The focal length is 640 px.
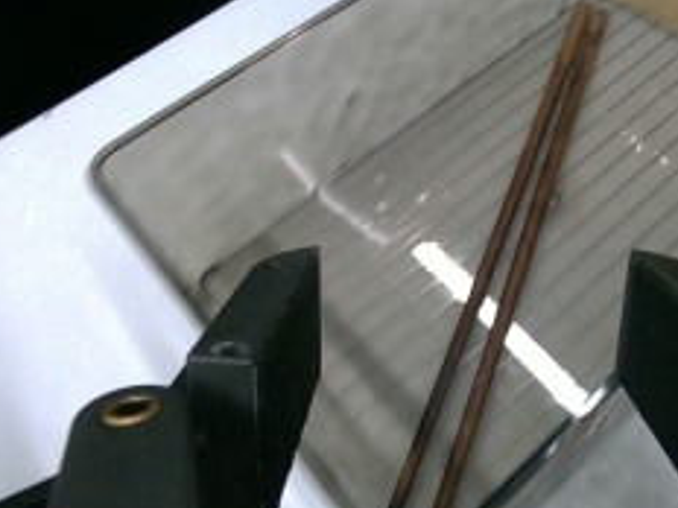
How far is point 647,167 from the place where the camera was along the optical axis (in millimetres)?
244

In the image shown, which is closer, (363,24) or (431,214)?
(363,24)

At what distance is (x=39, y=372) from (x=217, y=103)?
0.129 m

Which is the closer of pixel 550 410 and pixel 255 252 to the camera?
pixel 550 410

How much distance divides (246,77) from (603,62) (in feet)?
0.538

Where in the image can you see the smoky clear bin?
[232, 176]

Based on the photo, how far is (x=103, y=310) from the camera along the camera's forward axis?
10.55 inches

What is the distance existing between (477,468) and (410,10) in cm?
17.0

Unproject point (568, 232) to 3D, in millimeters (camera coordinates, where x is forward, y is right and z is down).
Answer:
(237, 89, -8)

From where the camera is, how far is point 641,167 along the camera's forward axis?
244 mm

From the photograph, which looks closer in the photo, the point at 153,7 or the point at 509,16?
the point at 509,16

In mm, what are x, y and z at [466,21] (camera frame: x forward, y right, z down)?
(265, 55, -99)

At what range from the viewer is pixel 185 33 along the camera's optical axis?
35.3cm

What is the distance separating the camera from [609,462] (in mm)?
192

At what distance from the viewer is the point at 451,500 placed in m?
0.199

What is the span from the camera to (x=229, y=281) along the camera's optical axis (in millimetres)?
260

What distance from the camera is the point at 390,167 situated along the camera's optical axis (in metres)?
0.272
